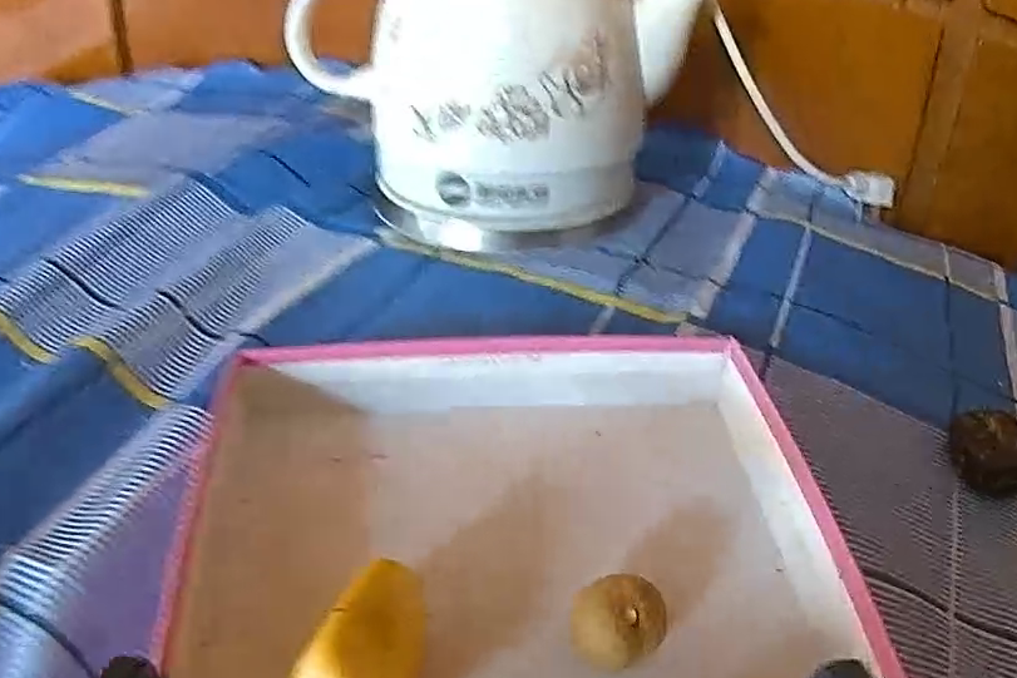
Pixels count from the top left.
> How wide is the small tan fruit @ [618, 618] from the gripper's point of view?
approximately 2.7 cm
